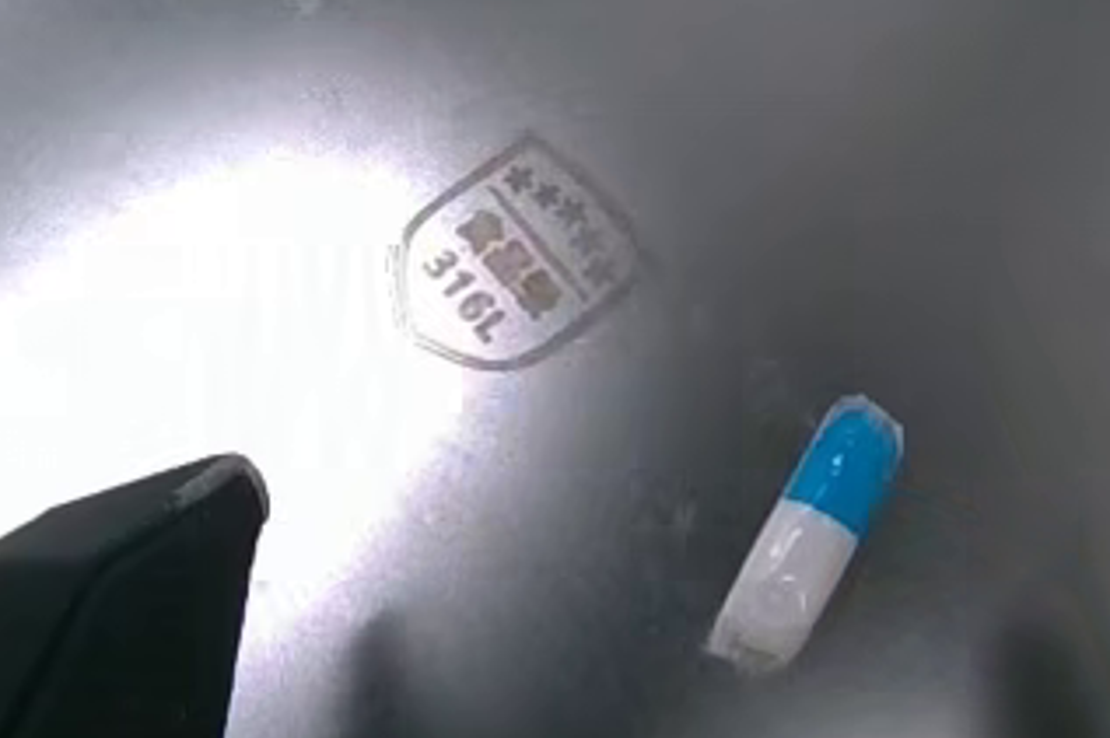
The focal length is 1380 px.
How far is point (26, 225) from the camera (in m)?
0.14
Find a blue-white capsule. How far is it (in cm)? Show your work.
Position in the image: (845, 473)
Endpoints: (742, 665), (877, 412)
Apparent span = √((877 - 742)² + (665 - 412)²) = 287 px
Real span ≈ 2.7 cm
Distance = focal length · real span / apparent span = 1380 · 2.7 / 287 = 13.0 cm
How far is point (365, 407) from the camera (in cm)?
13.2
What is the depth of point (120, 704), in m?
0.07
